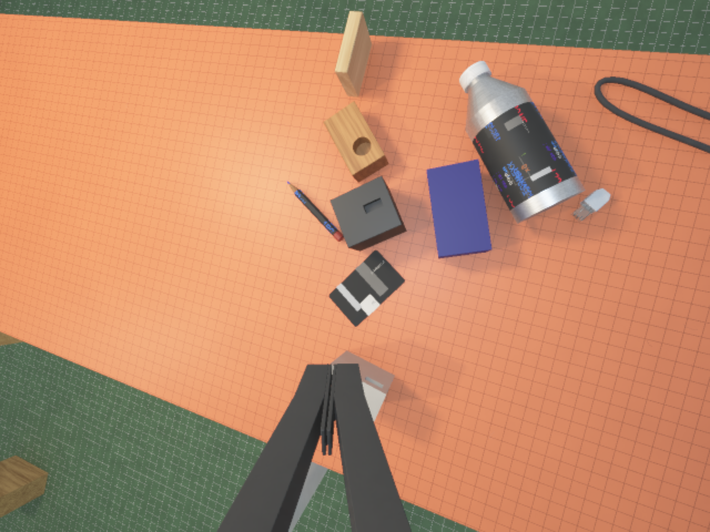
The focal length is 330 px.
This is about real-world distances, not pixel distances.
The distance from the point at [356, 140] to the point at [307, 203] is 9.8 centimeters.
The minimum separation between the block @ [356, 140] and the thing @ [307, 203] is 5.9 centimeters.
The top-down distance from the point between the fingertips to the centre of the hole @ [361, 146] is 19.3 centimeters.
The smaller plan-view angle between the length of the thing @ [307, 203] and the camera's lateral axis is 46°.
